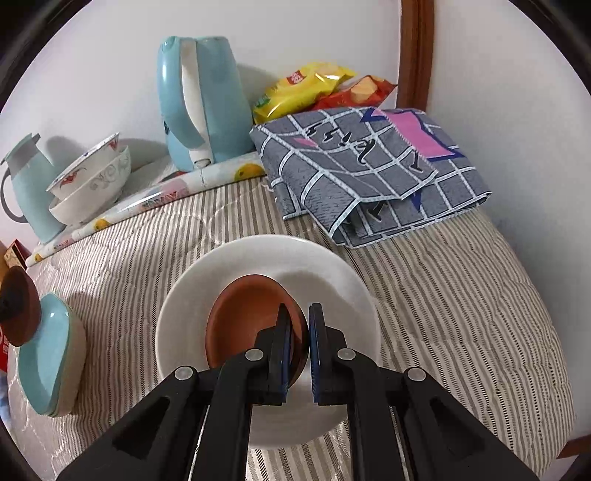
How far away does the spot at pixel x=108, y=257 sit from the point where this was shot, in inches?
8.7 inches
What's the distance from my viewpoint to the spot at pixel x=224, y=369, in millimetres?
68 millimetres
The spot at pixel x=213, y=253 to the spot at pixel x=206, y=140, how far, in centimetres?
20.1 centimetres
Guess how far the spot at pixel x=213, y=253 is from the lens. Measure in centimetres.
13.6 centimetres
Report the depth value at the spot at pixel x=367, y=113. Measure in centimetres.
23.6 centimetres
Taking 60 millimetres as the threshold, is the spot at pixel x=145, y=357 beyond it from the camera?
yes
